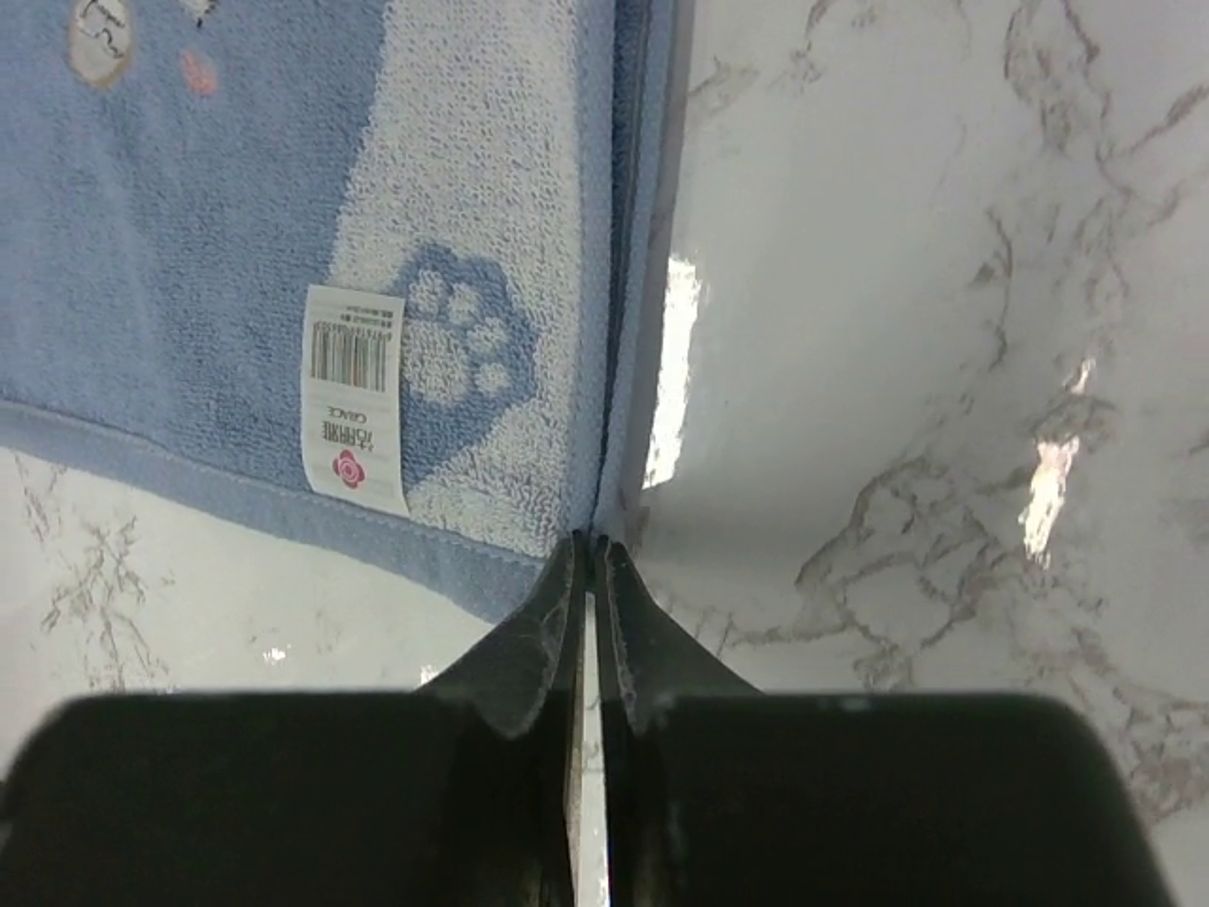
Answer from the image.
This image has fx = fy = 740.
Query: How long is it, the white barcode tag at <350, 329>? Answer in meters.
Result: 0.051 meters
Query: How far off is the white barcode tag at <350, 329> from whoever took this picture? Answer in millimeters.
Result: 168 millimeters
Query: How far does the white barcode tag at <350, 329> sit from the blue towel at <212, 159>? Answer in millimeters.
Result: 57 millimeters
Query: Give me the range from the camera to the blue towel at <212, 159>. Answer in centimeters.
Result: 17.6 centimeters
